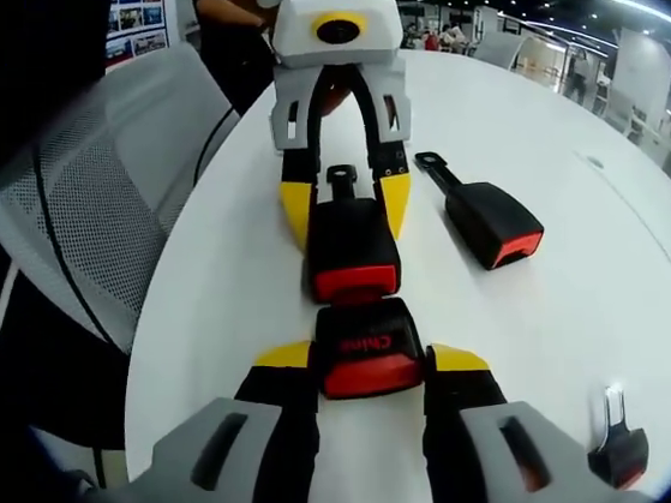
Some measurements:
Query: Determine whether the surface at (269, 190) is positioned at a distance of less than 0.2 m from the camera.
Result: nope
Query: Determine whether the surface at (193, 269) is positioned at a distance of less than 0.4 m from the camera.
Result: yep
Query: Determine whether the surface at (490, 346) is positioned at a distance of less than 0.2 m from the camera.
Result: yep
Query: Determine whether the surface at (337, 274) is positioned at a distance of less than 0.06 m from the camera.
Result: nope
